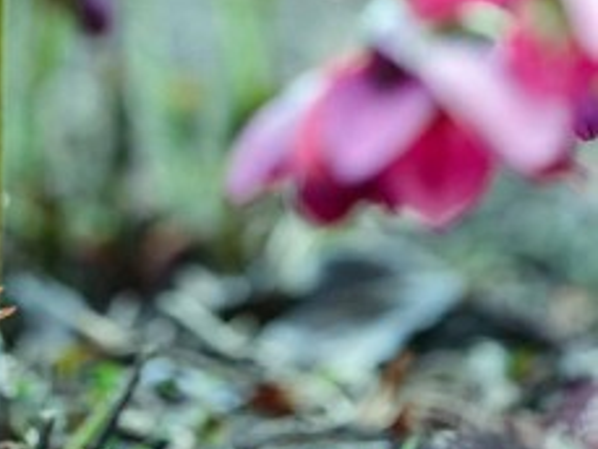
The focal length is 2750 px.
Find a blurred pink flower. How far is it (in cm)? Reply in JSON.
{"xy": [408, 129], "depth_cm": 64.9}
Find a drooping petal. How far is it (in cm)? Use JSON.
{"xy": [500, 105], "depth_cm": 56.5}
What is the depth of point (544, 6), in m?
0.57
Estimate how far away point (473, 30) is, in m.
0.67
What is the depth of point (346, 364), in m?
0.98
